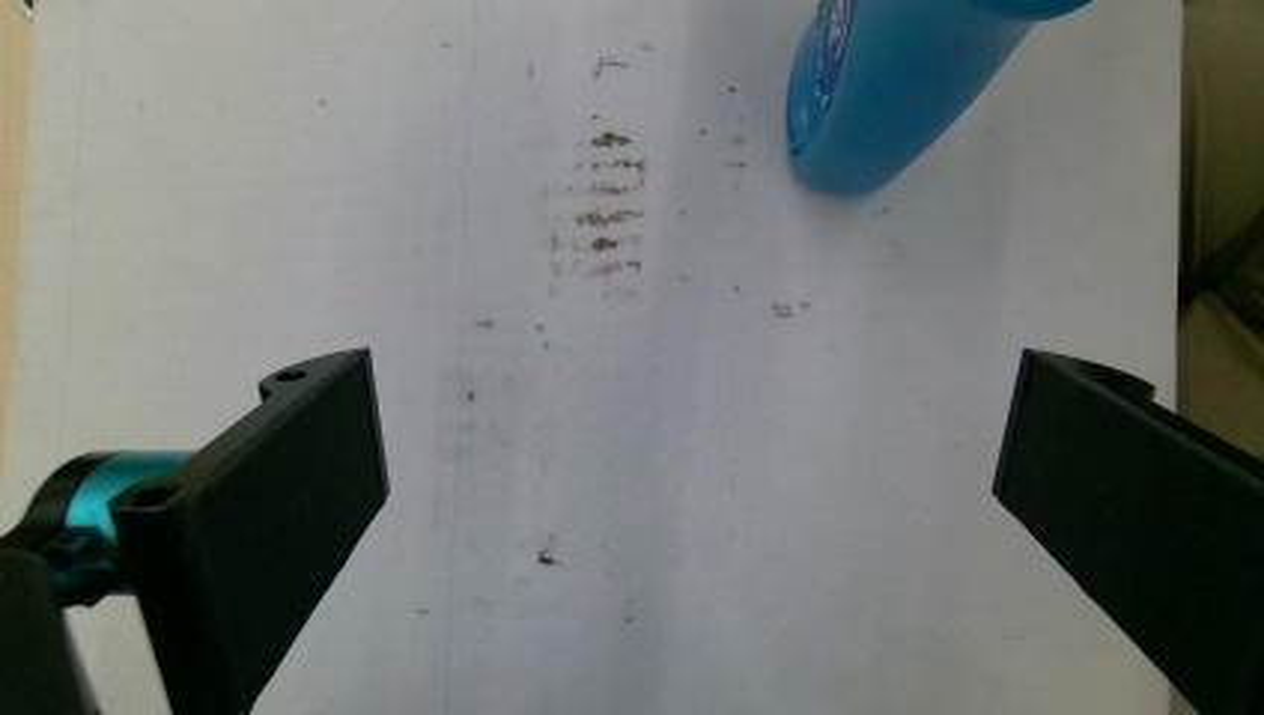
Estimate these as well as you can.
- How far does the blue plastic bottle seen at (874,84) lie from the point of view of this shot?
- 18.8 centimetres
